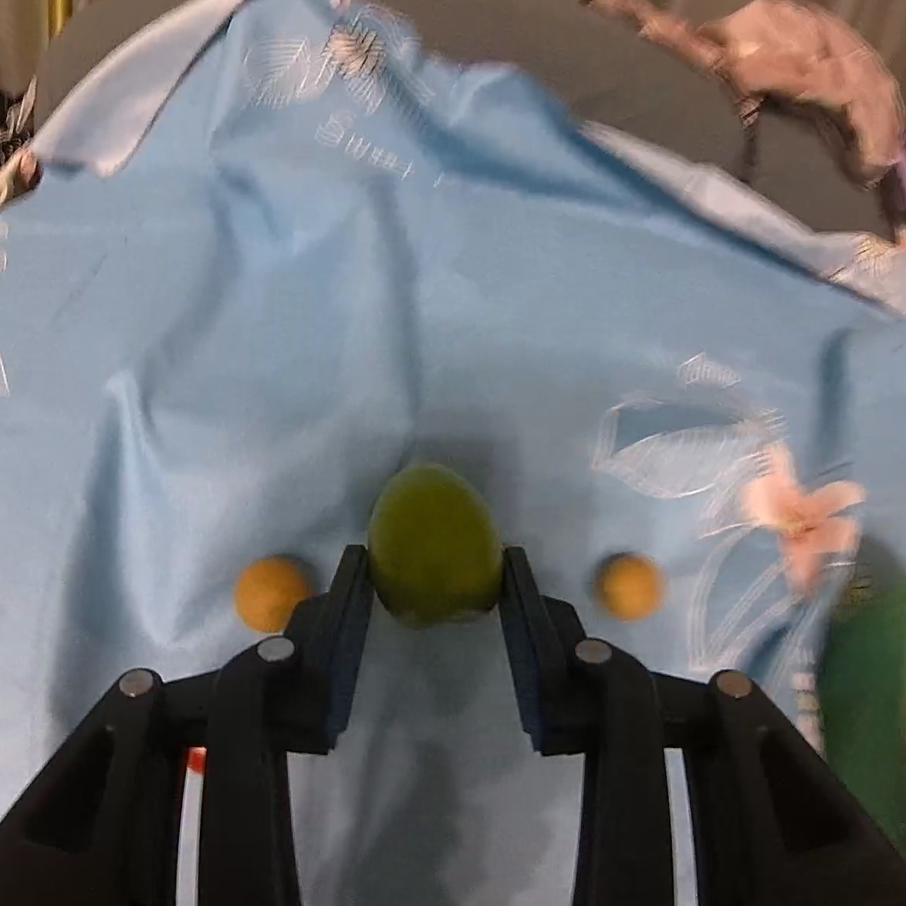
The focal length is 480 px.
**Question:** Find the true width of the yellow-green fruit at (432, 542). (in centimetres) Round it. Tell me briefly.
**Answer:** In reality, the yellow-green fruit at (432, 542) is 3 cm wide.

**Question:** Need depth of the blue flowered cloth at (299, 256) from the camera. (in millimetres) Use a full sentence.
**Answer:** The depth of the blue flowered cloth at (299, 256) is 233 mm.

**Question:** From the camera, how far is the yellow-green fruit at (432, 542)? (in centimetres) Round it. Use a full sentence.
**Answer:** Seen from the camera, the yellow-green fruit at (432, 542) lies at a depth of 10 cm.

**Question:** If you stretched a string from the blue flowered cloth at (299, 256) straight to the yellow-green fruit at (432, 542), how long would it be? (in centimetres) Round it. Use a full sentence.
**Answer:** The blue flowered cloth at (299, 256) and the yellow-green fruit at (432, 542) sit about 19 cm from each other.

